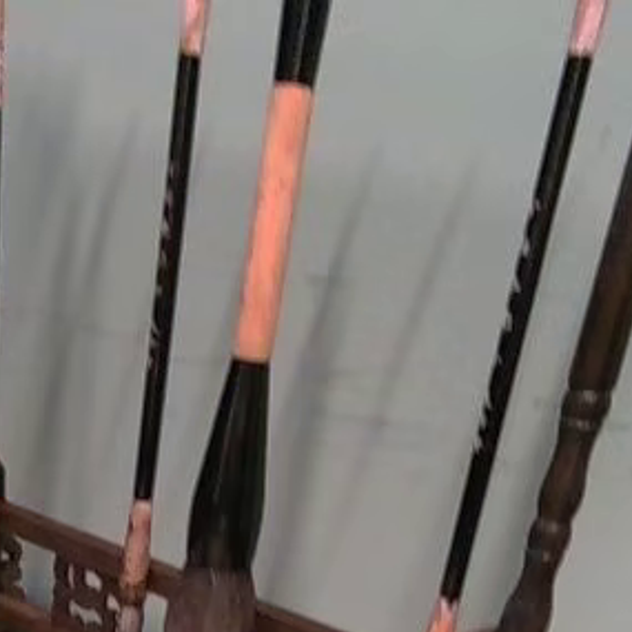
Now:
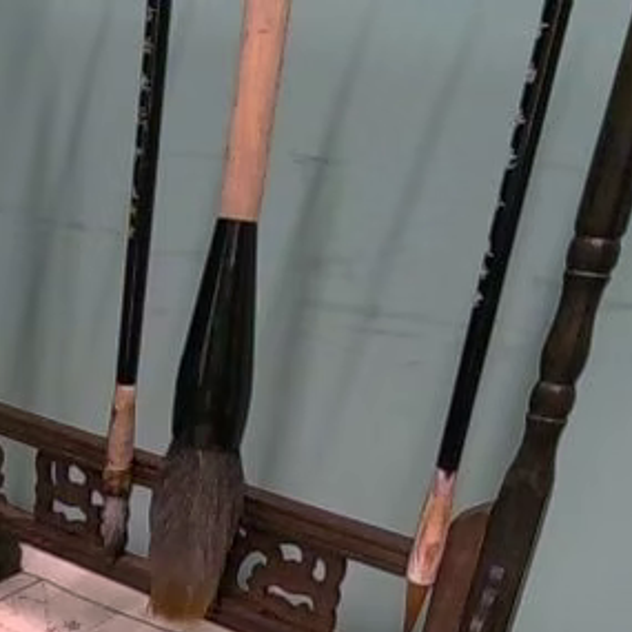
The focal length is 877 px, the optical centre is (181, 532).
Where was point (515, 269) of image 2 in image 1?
[518, 392]
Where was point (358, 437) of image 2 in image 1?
[365, 541]
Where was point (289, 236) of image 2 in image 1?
[301, 348]
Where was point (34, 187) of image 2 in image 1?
[56, 293]
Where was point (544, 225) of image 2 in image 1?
[543, 348]
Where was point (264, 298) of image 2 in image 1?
[276, 405]
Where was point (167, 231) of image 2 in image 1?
[183, 339]
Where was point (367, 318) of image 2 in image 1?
[374, 428]
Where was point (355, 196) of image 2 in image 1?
[363, 314]
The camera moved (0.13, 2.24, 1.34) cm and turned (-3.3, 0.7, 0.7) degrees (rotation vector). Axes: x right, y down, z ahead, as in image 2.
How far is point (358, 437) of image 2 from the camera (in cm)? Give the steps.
Match in image 1: (365, 541)
Lens distortion: small
With the camera's turn undone = (365, 541) rotated by (3.3, -0.7, -0.7) degrees = (354, 488)
Shift in y = 488 - 437 = 51 px
Pixels from centre = 488 - 532 = -44 px
Depth = (focal length · move down - pixels from centre · move ahead) / shift = (877 · 2.24 - (-44) · 1.34) / 51 = (1964.48 - (-58.96)) / 51 = 2023.44 / 51 = 39.7 cm
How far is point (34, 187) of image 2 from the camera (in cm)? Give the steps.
Match in image 1: (56, 293)
Lens distortion: small
With the camera's turn undone = (56, 293) rotated by (3.3, -0.7, -0.7) degrees = (39, 239)
Shift in y = 239 - 187 = 52 px
Pixels from centre = 239 - 532 = -293 px
Depth = (focal length · move down - pixels from centre · move ahead) / shift = (877 · 2.24 - (-293) · 1.34) / 52 = (1964.48 - (-392.62)) / 52 = 2357.1 / 52 = 45.3 cm
